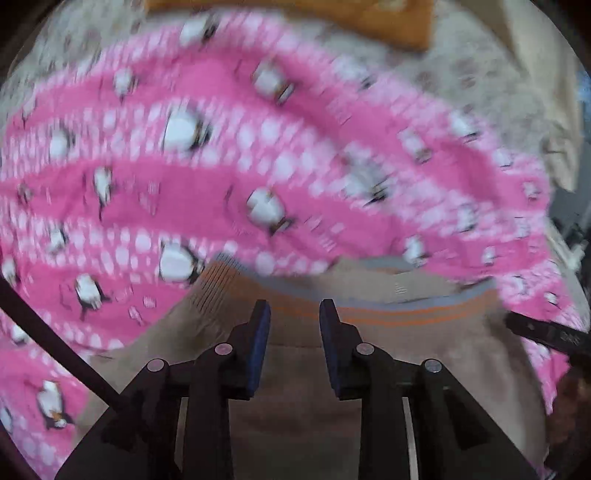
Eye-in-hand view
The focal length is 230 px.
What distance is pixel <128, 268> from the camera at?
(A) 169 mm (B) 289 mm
A
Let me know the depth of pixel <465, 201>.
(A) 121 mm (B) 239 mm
B
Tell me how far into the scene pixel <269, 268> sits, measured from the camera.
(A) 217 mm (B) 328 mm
A
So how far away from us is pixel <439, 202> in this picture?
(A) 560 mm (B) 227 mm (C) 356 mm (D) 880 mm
B
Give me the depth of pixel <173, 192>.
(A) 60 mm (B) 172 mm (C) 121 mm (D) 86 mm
B
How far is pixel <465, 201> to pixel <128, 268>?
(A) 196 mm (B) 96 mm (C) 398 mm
C
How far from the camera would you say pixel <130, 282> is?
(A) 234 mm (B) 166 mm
B
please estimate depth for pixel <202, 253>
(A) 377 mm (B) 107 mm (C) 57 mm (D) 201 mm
D
